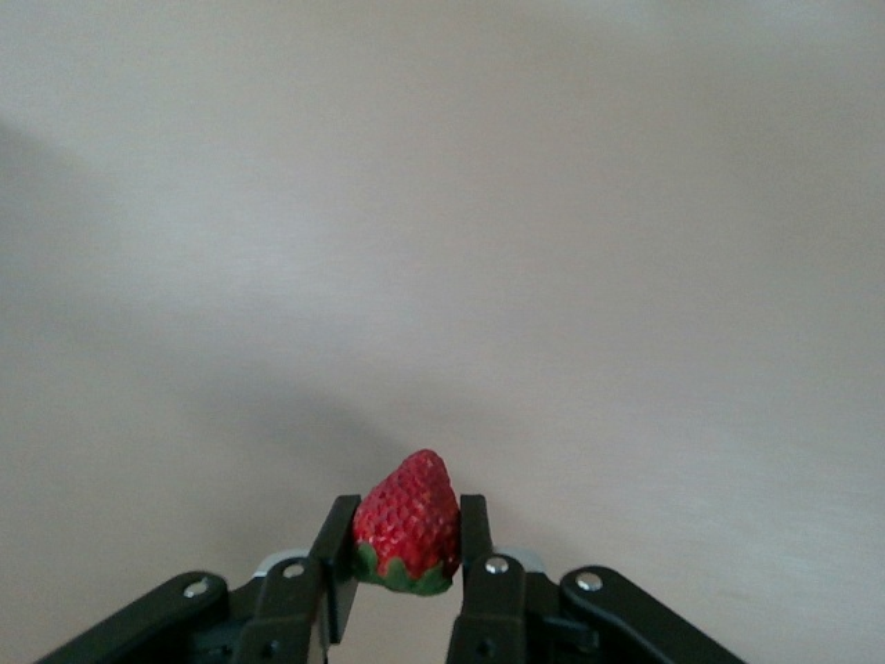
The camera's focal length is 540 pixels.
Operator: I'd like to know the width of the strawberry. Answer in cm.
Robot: 3cm
